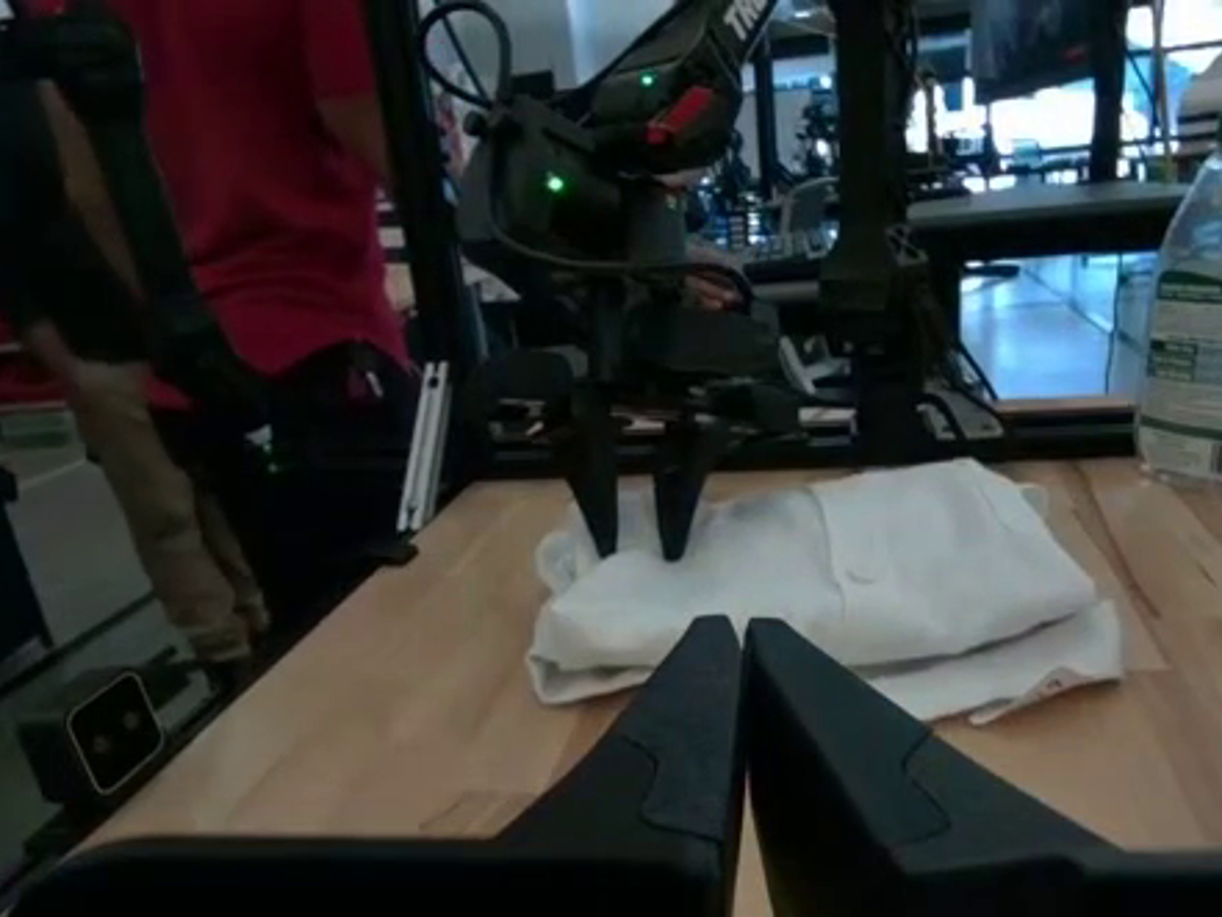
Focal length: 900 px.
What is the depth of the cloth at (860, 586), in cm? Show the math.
Physical size ~ 29.9 cm
Opposite edges: (540, 572), (1099, 597)
Size in the image = sqrt((1099 - 540)**2 + (597 - 572)**2) = 560 px
Depth = focal length * physical size / size in the image = 900 * 29.9 / 560 = 48.1 cm
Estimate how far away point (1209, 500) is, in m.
0.598
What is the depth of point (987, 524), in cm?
46.3
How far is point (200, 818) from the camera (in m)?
0.393
